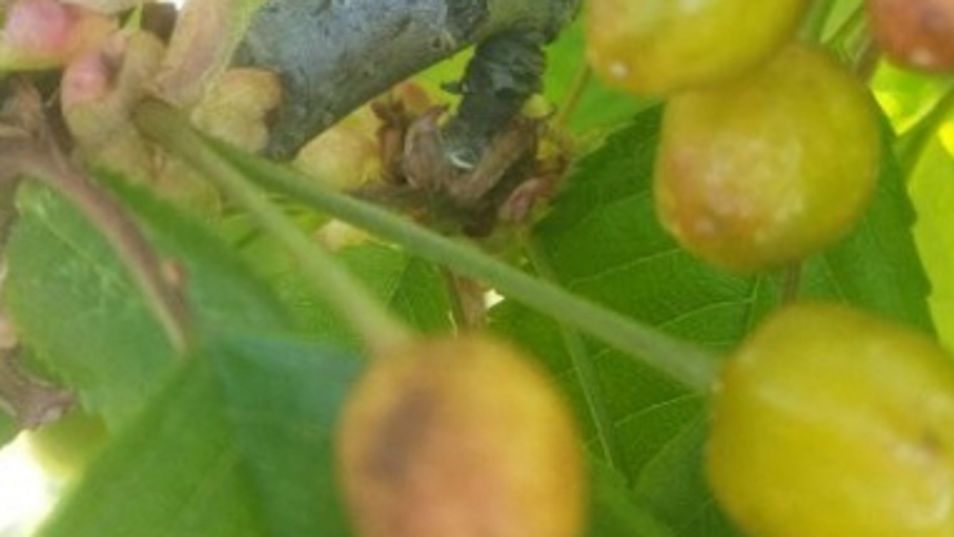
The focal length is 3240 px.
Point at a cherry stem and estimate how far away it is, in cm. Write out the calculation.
Location: (483, 268)
Edges: (198, 138), (713, 373)
Size in pixels = sqrt((713 - 198)^2 + (373 - 138)^2) = 566 px
True size: about 2.8 cm
Distance = focal length * true size / size in pixels = 3240 * 2.8 / 566 = 16.0 cm
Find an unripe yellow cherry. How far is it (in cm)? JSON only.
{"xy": [463, 483], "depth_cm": 13.8}
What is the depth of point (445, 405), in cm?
14.0
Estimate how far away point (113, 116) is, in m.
0.18
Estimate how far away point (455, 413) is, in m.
0.14
